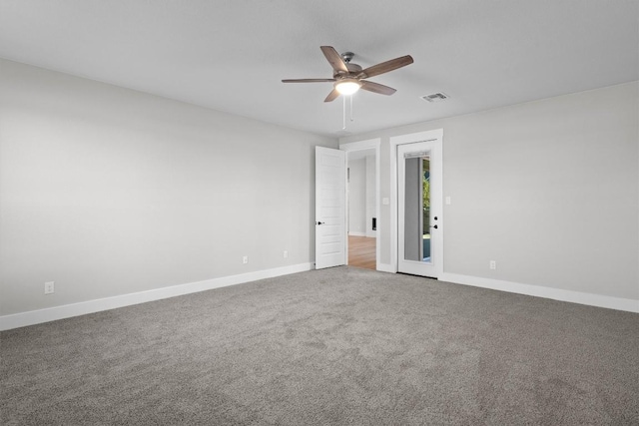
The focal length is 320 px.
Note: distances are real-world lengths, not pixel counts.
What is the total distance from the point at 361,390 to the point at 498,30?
3.02m

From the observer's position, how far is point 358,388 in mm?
2145

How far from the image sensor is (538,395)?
2.06 metres

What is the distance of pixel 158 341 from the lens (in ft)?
9.53

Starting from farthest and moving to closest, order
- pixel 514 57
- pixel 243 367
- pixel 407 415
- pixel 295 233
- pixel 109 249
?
pixel 295 233 > pixel 109 249 > pixel 514 57 > pixel 243 367 > pixel 407 415

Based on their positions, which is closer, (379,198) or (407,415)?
(407,415)

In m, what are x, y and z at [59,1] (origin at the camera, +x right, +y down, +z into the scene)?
(-1.89, -1.54, 2.31)

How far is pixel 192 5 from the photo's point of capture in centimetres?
236

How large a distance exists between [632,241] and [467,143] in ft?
7.76

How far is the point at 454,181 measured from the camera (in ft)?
17.1

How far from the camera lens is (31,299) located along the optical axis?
11.0ft

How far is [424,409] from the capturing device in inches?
75.6

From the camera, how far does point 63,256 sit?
3527mm

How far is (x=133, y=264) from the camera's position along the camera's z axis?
4.04 m

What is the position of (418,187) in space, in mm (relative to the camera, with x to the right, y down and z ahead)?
(1782, -466, 5715)

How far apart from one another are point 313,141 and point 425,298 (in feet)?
12.0

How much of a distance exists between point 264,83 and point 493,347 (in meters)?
3.64

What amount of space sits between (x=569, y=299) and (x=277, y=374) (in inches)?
157

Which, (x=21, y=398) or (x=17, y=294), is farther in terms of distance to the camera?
(x=17, y=294)

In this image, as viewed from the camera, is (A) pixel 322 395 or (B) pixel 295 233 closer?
(A) pixel 322 395

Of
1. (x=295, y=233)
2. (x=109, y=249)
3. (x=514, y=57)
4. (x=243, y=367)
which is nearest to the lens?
(x=243, y=367)

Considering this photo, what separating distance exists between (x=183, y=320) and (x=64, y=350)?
3.32 ft

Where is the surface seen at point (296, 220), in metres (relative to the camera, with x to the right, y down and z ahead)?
(-0.45, 0.15, 6.05)
